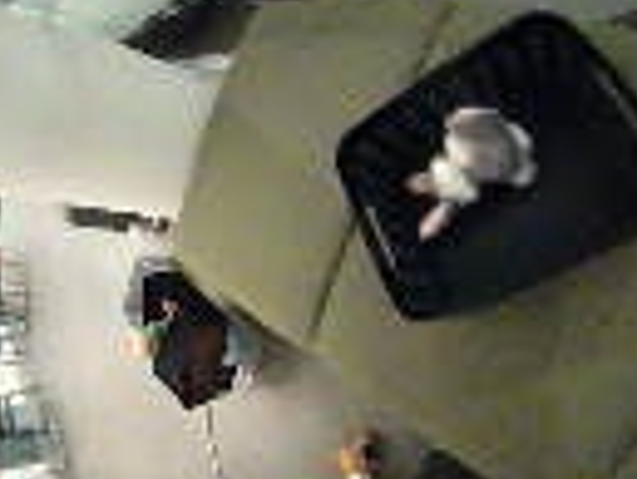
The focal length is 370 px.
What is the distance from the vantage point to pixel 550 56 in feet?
1.517

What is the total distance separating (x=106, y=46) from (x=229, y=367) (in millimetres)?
1113

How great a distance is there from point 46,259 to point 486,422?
465.7 cm

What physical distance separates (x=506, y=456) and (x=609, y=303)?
10.62 inches

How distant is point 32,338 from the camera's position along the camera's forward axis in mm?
4053

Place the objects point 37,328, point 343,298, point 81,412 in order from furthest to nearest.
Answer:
1. point 37,328
2. point 81,412
3. point 343,298

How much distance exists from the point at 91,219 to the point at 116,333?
880 millimetres

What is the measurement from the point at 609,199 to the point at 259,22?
936mm

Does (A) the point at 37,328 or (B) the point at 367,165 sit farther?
(A) the point at 37,328

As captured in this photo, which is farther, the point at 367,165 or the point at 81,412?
the point at 81,412

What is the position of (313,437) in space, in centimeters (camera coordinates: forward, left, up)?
(118.1, 2.2, -68.6)

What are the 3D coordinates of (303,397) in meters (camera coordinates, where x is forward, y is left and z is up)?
(1.238, 0.057, -0.553)

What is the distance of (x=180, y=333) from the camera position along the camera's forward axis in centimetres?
133.8

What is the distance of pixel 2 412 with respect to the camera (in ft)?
11.149

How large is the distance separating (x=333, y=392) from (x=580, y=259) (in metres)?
0.979

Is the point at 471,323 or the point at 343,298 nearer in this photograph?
the point at 471,323

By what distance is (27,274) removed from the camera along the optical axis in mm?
4487

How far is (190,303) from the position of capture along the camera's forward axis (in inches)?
49.79

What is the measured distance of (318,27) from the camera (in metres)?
0.840

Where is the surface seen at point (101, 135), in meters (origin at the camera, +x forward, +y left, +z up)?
(0.977, 0.592, 0.318)

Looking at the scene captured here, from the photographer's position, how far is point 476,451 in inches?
18.76

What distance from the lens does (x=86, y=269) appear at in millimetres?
2839

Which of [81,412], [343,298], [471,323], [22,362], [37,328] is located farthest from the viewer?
[22,362]
